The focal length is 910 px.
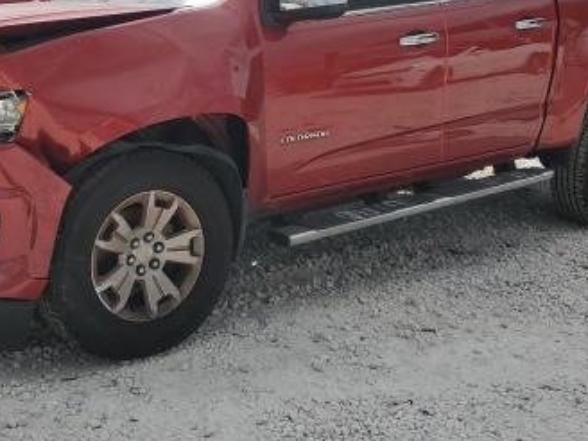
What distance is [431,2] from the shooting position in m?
4.46

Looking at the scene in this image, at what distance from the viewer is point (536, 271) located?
16.0ft

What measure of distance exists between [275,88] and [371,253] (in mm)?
1493

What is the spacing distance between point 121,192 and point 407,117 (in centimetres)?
165

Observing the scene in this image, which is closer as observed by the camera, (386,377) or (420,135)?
(386,377)

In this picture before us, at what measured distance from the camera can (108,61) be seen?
3274 mm

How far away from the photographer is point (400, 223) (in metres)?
5.59

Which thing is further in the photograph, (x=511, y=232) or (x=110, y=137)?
(x=511, y=232)

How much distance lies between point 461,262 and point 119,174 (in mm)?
2288

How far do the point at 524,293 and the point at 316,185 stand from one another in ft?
3.97

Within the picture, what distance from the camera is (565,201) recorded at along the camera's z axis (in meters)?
5.56

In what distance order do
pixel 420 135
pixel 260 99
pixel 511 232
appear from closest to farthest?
pixel 260 99 < pixel 420 135 < pixel 511 232

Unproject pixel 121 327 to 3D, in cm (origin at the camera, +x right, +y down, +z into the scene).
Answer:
(-65, 40, 345)

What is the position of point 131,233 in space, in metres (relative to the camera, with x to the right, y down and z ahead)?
(-0.61, 0.05, 3.40)

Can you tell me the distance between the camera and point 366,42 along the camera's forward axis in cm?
412

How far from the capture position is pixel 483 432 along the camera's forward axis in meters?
3.22

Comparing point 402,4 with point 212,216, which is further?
point 402,4

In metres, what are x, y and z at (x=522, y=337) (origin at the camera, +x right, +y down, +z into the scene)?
(0.97, 0.49, 4.02)

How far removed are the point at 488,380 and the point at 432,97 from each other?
1493mm

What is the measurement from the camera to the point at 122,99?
3307mm

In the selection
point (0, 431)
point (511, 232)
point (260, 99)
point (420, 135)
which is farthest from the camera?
point (511, 232)

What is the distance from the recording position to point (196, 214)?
354 centimetres

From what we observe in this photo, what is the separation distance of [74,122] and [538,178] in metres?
3.03
